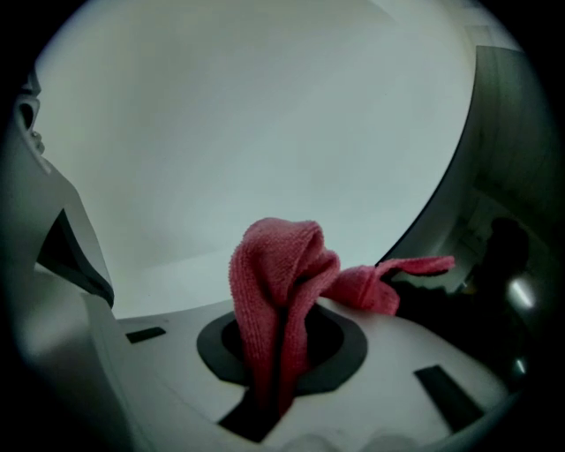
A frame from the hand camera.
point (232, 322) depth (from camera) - 6.2 centimeters
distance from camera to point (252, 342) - 5.9 centimeters
